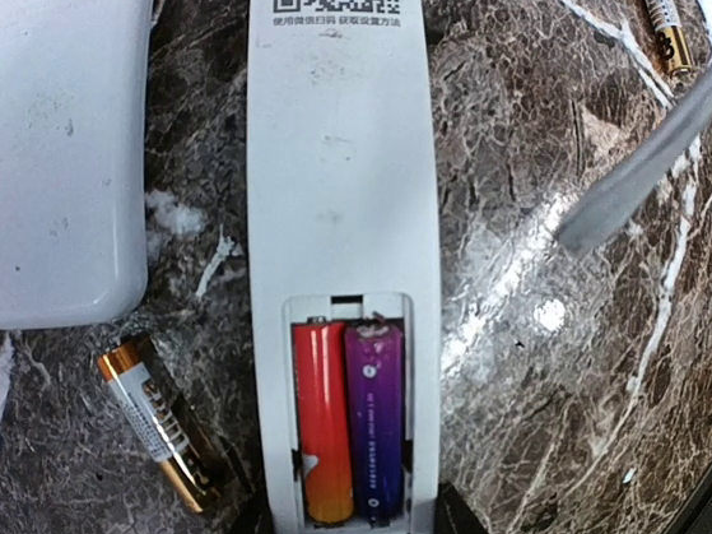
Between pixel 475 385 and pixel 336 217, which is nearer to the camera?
pixel 336 217

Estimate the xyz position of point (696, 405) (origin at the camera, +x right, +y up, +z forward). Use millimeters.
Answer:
(119, -48, 115)

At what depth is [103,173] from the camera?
75mm

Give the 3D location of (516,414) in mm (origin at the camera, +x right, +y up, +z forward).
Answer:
(42, -39, 105)

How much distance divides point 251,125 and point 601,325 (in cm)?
10.3

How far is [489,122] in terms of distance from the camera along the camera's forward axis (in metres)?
0.10

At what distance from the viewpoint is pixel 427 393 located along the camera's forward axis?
3.17 inches

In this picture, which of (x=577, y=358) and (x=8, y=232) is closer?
(x=8, y=232)

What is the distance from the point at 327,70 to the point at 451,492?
0.288 ft

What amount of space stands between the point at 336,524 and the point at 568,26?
0.478 ft

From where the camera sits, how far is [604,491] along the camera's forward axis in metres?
0.11

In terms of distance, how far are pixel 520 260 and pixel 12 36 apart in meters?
0.14

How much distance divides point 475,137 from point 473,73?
0.02 m

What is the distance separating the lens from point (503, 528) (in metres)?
0.11

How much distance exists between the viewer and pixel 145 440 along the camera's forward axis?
84mm

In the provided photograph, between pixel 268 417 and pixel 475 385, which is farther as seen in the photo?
pixel 475 385

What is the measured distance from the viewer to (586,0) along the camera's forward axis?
0.11 meters

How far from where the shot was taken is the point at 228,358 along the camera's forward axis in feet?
0.32

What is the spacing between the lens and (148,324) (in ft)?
0.31

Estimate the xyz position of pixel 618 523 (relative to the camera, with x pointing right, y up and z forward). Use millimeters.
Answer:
(89, -86, 112)
